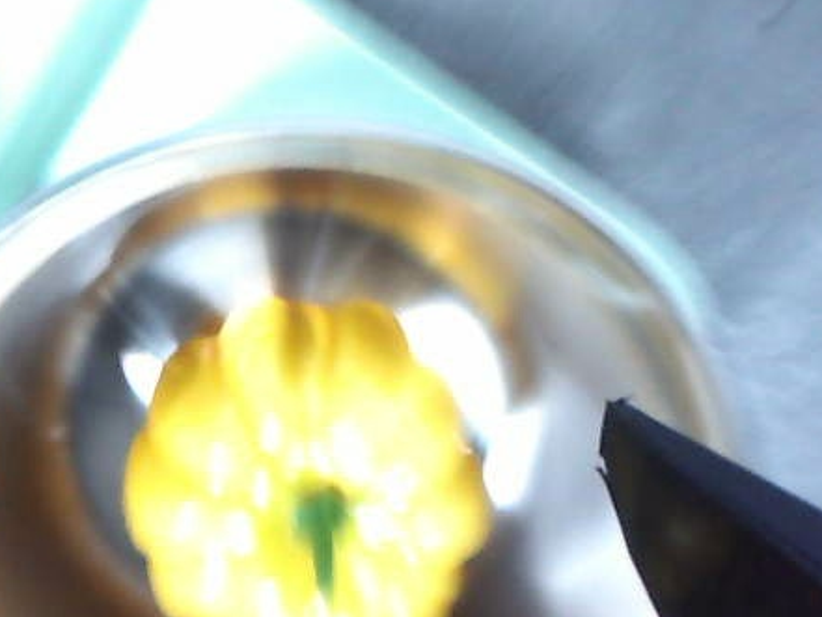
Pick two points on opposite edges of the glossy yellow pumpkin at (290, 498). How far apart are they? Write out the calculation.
Actual size ≈ 7.1 cm
Endpoints: (148, 562), (458, 424)
Apparent size = √((458 − 148)² + (562 − 424)²) = 339 px
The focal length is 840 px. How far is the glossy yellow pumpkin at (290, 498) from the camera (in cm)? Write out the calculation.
Distance = focal length × actual size ÷ apparent size = 840 × 7.1 ÷ 339 = 17.6 cm
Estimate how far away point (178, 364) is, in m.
0.184
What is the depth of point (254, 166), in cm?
17.6
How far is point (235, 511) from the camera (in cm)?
17.1
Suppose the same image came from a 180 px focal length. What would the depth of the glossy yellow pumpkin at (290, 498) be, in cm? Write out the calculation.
Distance = focal length × actual size ÷ apparent size = 180 × 7.1 ÷ 339 = 3.8 cm
